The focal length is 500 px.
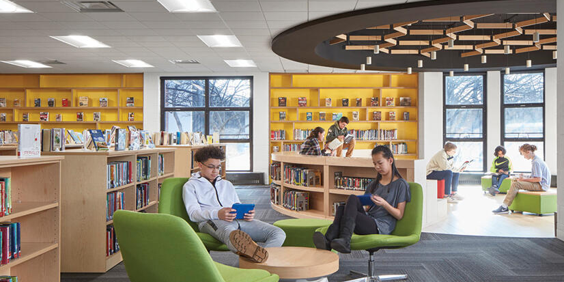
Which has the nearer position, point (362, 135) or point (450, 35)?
point (450, 35)

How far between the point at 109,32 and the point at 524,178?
7.27 meters

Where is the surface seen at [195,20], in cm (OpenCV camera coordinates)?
(-128, -180, 740)

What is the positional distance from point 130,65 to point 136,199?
24.0ft

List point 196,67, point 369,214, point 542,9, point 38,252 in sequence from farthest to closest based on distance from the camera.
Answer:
point 196,67
point 542,9
point 369,214
point 38,252

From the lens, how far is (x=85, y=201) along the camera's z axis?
457 cm

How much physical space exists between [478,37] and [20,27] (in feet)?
24.4

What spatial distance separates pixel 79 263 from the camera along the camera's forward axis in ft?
15.1

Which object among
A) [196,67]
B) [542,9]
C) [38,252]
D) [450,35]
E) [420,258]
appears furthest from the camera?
[196,67]

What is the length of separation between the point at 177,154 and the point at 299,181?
6.82 ft

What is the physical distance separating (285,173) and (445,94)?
21.8 ft

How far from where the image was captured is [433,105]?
1239 centimetres

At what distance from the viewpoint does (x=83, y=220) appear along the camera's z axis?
4.56 meters

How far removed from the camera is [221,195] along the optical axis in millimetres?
4138

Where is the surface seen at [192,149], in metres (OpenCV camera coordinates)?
(-1.53, 0.14, 8.52)

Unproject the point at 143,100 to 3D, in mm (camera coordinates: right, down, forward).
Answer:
(-3690, -1070, 13231)

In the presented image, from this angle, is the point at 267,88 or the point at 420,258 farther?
the point at 267,88

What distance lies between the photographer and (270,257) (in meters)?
3.42

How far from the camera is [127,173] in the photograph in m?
5.25

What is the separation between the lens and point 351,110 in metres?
13.0

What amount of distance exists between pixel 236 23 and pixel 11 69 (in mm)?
7702

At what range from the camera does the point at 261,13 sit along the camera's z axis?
7.08m
